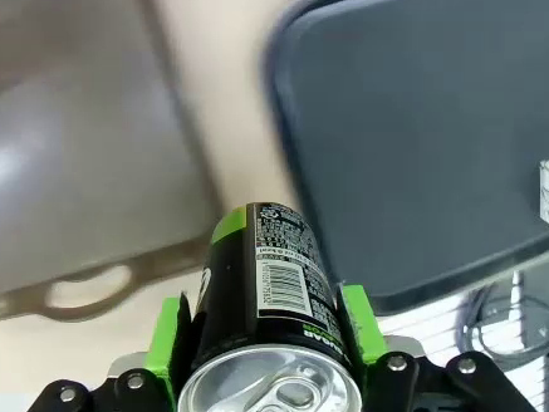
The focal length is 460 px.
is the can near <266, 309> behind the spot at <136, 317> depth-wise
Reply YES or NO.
NO
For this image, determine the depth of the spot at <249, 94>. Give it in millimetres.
325 millimeters
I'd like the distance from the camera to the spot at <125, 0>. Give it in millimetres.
298 millimeters
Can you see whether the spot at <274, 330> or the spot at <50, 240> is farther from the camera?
the spot at <50, 240>
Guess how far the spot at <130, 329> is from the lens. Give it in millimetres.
393 millimeters
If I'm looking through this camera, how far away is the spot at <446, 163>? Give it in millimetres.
340 millimeters
